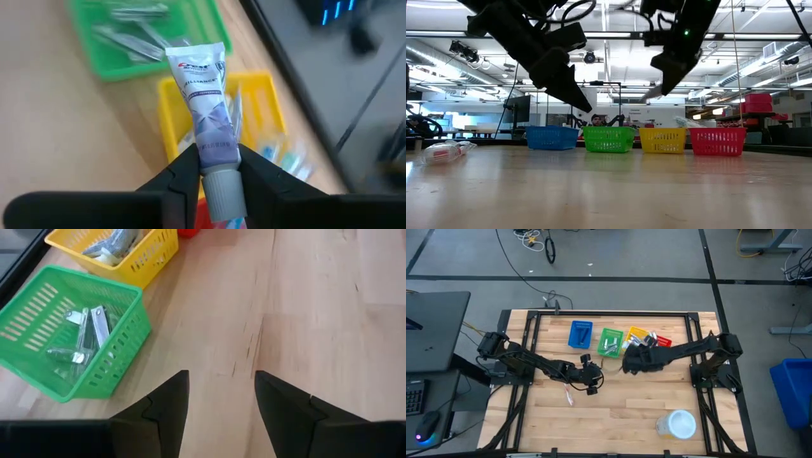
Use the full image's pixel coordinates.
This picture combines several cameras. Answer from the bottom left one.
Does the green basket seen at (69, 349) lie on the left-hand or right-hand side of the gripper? left
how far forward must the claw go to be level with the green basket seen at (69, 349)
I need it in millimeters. 105 mm
